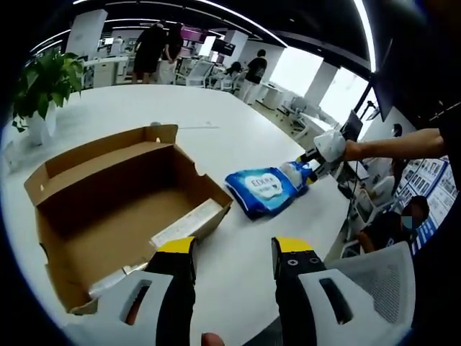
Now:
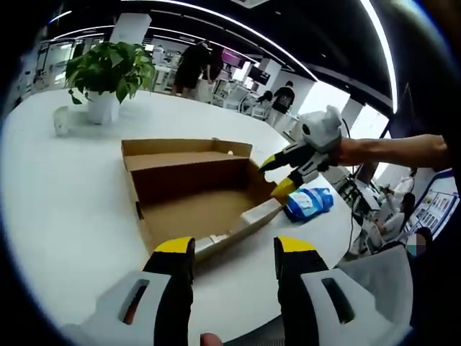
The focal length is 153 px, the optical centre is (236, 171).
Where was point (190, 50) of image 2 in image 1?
[145, 33]
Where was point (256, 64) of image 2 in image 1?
[222, 37]
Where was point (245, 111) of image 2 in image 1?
[214, 85]
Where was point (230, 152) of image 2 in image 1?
[158, 139]
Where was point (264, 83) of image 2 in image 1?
[230, 54]
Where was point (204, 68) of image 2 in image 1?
[163, 49]
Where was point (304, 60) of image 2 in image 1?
[271, 27]
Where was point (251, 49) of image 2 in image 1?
[215, 23]
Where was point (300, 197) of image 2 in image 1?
[263, 182]
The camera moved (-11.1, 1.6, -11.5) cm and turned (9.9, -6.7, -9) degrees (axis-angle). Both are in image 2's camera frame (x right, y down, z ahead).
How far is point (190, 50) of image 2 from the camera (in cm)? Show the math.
Match in image 1: (145, 33)
Lens distortion: too large to triangulate
Depth by eye ≈ 190.9 cm
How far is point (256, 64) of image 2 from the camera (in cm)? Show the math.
Match in image 1: (222, 37)
Lens distortion: too large to triangulate
Depth by eye ≈ 567.6 cm
